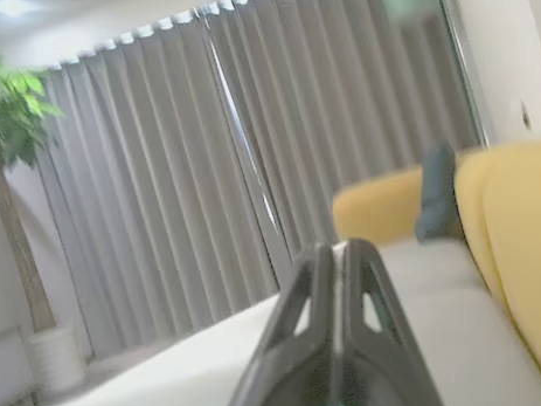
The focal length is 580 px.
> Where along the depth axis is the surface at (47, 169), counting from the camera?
Around 4233mm.
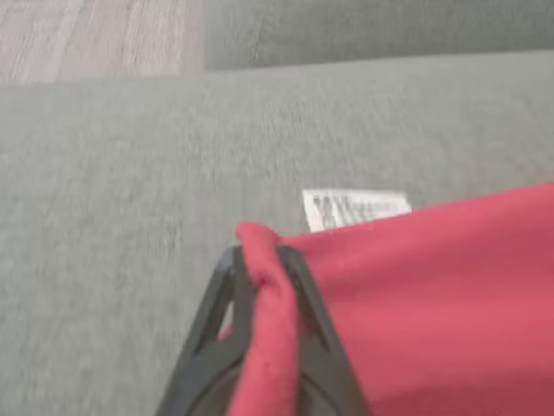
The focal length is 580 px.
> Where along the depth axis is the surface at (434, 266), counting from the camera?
Around 153mm.
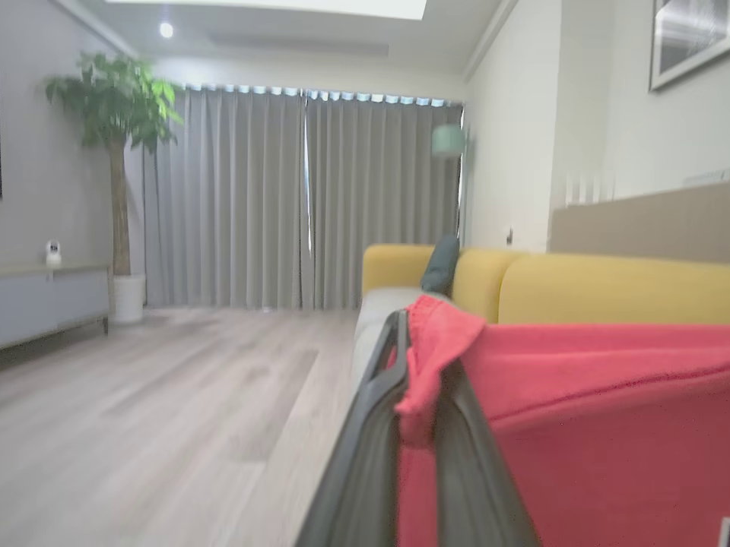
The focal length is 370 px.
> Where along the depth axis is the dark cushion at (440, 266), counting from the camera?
Around 2457mm.
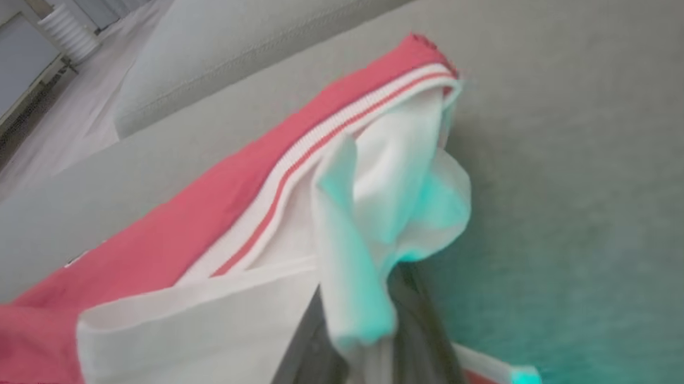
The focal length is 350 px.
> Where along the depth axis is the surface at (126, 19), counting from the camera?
Around 3309mm.
